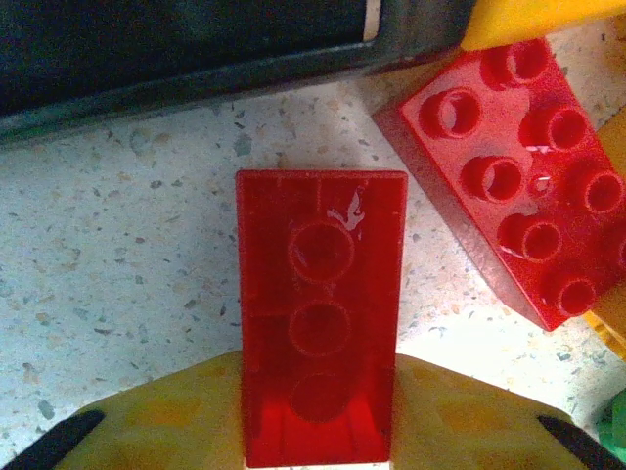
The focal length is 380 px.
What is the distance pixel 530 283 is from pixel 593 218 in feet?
0.064

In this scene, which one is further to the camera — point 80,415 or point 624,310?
point 624,310

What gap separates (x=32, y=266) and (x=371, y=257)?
0.080 m

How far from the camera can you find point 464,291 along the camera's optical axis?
104 millimetres

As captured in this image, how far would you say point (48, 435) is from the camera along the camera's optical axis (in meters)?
0.057

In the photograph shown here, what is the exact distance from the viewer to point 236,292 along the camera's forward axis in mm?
97

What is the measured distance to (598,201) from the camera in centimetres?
8.1

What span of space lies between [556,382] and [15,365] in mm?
150

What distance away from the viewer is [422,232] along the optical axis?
0.325 ft

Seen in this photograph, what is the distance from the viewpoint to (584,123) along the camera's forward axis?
0.075 metres

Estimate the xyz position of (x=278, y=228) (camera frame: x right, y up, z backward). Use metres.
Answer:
(-0.007, 0.001, -0.075)

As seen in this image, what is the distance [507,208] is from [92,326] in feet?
0.335

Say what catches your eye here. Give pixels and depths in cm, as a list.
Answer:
- speckled table (117, 245): 9.2 cm
- black bin (196, 48): 5.3 cm
- long red brick (318, 323): 7.8 cm

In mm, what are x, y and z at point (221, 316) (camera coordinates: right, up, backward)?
(-24, -21, -98)

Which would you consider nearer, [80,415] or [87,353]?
[80,415]

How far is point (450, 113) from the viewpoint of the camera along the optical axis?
7.6 centimetres

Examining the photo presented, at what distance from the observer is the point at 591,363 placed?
0.374 ft
